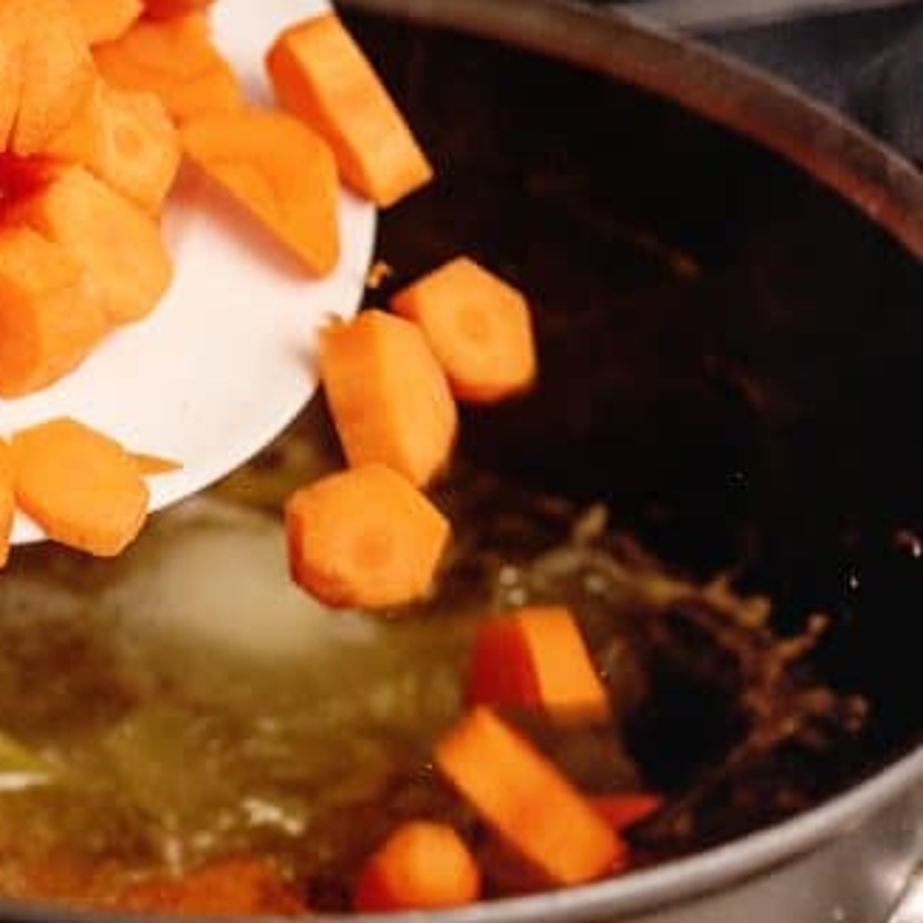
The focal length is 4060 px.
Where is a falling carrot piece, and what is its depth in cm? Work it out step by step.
Location: (526, 800)
Edges: (453, 726), (602, 873)
Span in the image = √((602 − 453)² + (873 − 726)²) = 209 px
Actual span ≈ 3.2 cm
Distance from the camera = focal length × actual span / span in the image = 4060 × 3.2 / 209 = 62.2 cm
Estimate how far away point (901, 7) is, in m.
0.769
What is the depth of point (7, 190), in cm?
58.4
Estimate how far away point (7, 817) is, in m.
0.653
